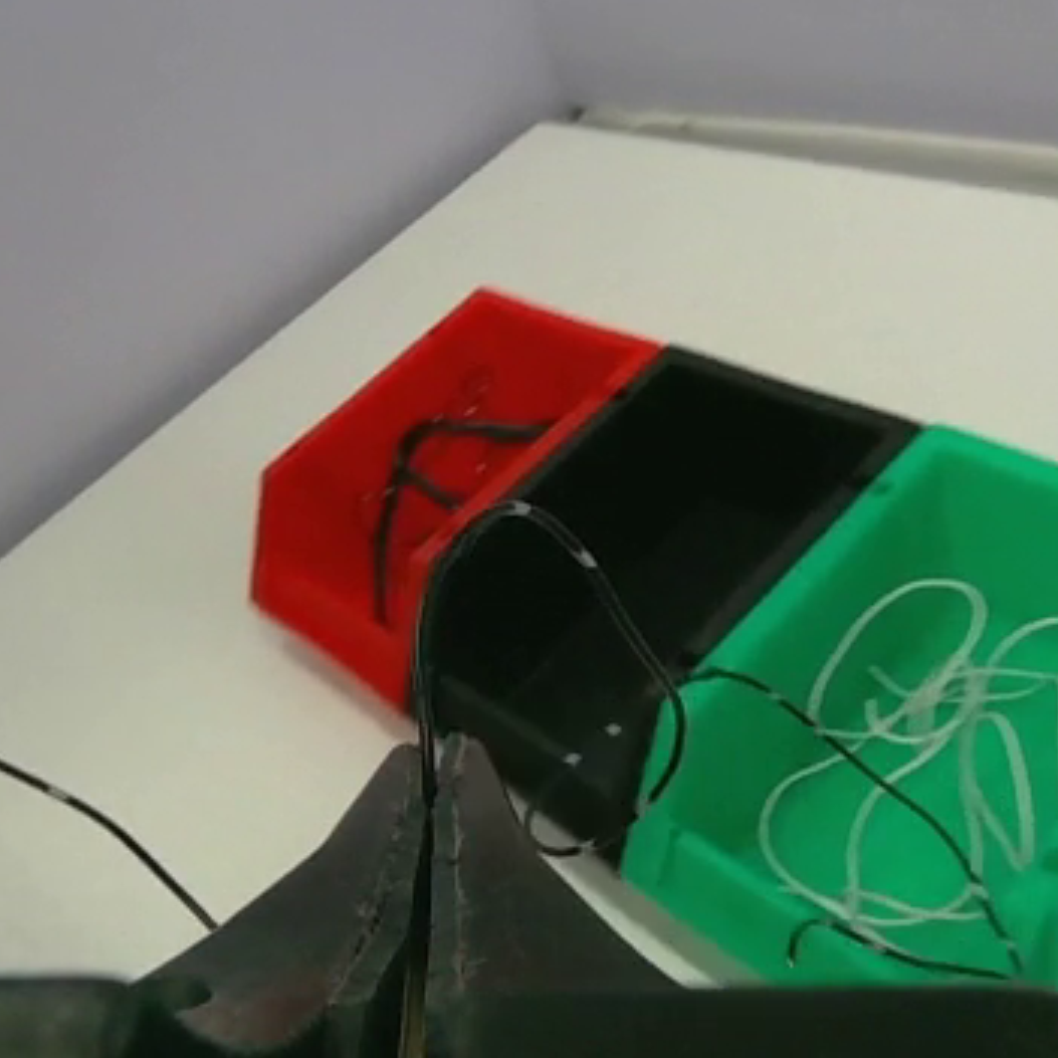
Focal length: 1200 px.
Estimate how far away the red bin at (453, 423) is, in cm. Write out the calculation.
Actual size ≈ 17.9 cm
Opposite edges: (304, 634), (533, 309)
Size in the image = √((533 - 304)² + (634 - 309)²) = 398 px
Depth = focal length · actual size / size in the image = 1200 · 17.9 / 398 = 54.0 cm
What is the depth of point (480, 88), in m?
0.818
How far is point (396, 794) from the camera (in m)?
0.120
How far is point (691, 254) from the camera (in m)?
0.664
